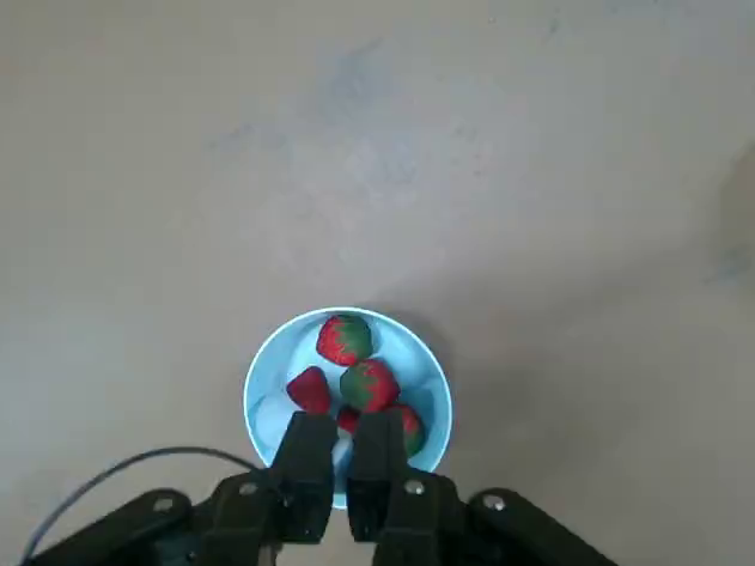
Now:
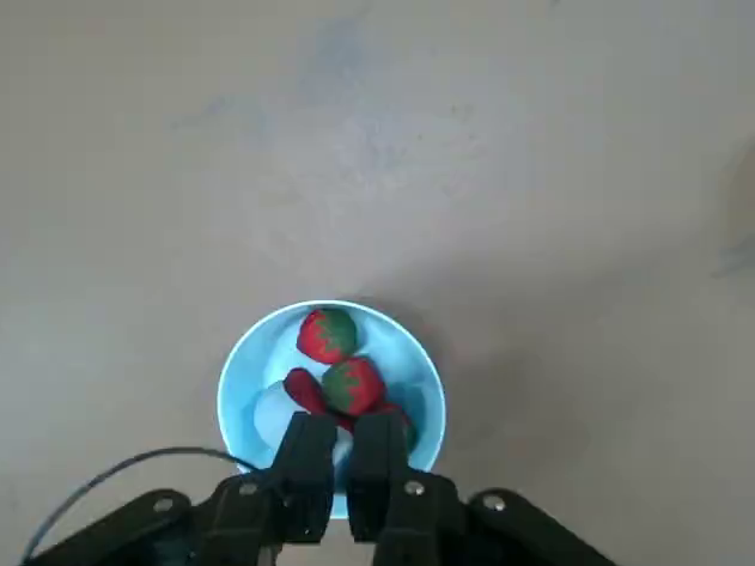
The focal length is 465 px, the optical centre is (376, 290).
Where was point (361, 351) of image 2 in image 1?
[376, 354]
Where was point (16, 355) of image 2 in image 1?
[57, 360]
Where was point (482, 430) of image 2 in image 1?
[489, 430]
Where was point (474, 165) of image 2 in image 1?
[479, 182]
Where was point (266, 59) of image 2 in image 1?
[286, 86]
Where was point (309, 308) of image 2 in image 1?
[326, 314]
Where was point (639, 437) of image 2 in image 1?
[639, 437]
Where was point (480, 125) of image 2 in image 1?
[484, 144]
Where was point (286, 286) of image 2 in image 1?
[305, 295]
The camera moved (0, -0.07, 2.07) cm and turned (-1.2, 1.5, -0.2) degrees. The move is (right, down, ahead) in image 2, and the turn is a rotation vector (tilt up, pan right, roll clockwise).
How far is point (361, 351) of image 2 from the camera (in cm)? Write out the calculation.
Same point in image 1: (376, 354)
Lens distortion: small
Without the rotation = (376, 354) rotated by (1.2, -1.5, 0.2) degrees = (364, 344)
Shift in y = 344 − 351 = -7 px, too small to triangulate
Depth by eye ≈ 27.0 cm
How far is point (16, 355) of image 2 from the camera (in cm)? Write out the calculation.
Same point in image 1: (57, 360)
Lens distortion: small
Without the rotation = (57, 360) rotated by (1.2, -1.5, 0.2) degrees = (40, 350)
Shift in x = 40 − 16 = 24 px
Pixels from centre = 40 − 376 = -336 px
Depth = (focal length × move right − pixels from centre × move ahead) / shift = (465 × 0 − (-336) × 2.07) / 24 = (0 − (-695.52)) / 24 = 695.52 / 24 = 29.0 cm
